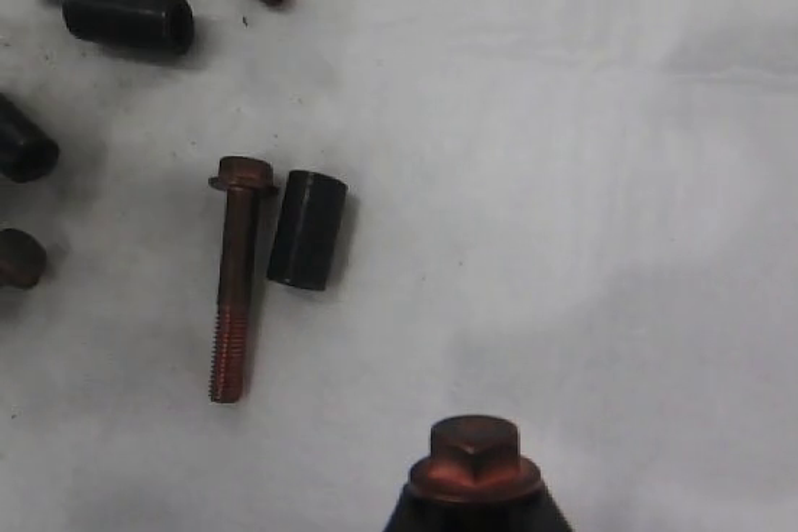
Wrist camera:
Query: The sleeve located at 305,229 to the copper bolt located at 476,460, how far? Report lengths in meters. Number only.
Result: 0.12
Query: Whats the length of the sleeve located at 305,229
Report lengths in meters. Number only.
Result: 0.03
Query: Am I right that the sleeve located at 305,229 is wider than 0.03 m?
Result: no
Query: Which is nearer in depth, the copper bolt located at 476,460 or the sleeve located at 305,229?
Result: copper bolt
